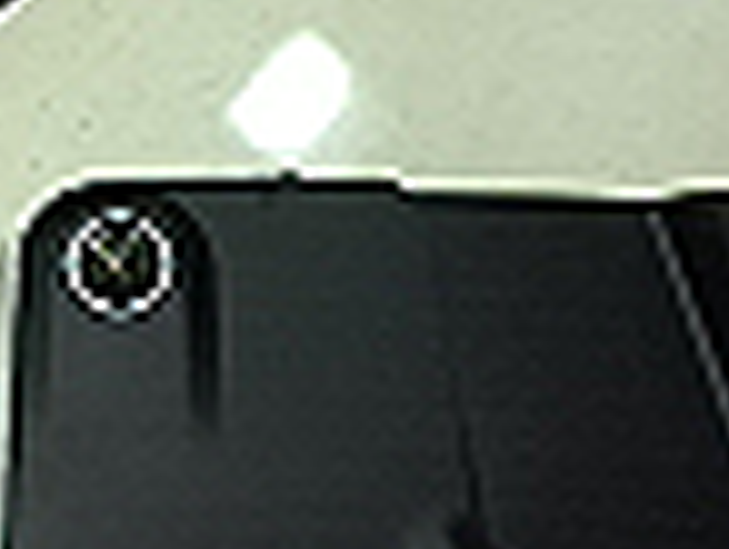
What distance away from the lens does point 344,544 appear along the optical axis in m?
0.43

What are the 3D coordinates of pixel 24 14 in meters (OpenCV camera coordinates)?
(-0.293, -0.225, 0.752)

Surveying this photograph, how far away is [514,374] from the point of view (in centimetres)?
51.4

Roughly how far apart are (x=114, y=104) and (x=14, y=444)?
0.42 meters

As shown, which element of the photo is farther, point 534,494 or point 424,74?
point 424,74

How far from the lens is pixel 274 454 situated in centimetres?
43.9

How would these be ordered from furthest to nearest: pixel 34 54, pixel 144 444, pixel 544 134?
pixel 544 134
pixel 34 54
pixel 144 444

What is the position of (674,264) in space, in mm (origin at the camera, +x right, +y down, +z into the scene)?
(188, -7, 573)

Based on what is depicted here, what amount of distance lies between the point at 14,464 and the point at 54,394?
0.04 meters

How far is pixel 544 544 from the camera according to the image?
19.74 inches

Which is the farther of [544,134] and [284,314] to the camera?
[544,134]

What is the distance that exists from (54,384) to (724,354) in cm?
38.7

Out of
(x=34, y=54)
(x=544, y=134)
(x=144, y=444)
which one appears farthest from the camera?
(x=544, y=134)

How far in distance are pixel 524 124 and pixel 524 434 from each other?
450 millimetres

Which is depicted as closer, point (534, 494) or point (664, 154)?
point (534, 494)

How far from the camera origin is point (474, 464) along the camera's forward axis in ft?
1.57

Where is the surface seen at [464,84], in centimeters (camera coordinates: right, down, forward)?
(9.5, -18.3, 87.4)

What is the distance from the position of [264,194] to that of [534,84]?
1.620 ft

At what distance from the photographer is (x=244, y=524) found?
0.42 metres

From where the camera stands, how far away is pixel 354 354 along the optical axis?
46.3 cm

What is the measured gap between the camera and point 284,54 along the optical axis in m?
0.82

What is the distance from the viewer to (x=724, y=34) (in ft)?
3.24

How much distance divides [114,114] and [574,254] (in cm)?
41.1
